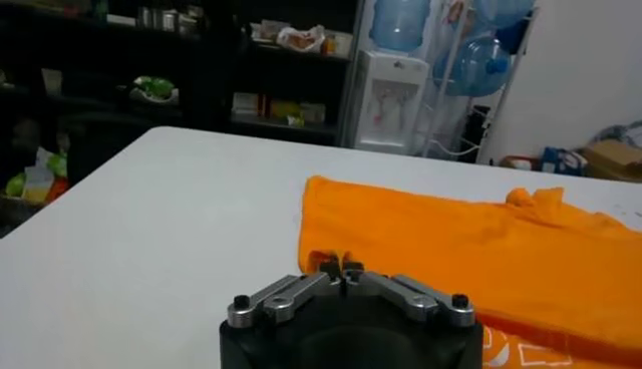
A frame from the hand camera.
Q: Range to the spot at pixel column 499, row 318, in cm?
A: Around 28.3 cm.
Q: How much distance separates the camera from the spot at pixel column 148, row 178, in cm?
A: Looks like 43.8 cm.
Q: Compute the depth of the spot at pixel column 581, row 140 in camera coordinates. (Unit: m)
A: It's roughly 2.229 m from the lens.
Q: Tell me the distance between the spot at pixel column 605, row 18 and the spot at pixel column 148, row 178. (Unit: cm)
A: roughly 253.6 cm
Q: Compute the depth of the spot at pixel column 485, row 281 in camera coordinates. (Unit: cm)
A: I'd estimate 34.5 cm.
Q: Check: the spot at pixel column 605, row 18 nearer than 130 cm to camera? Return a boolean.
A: False
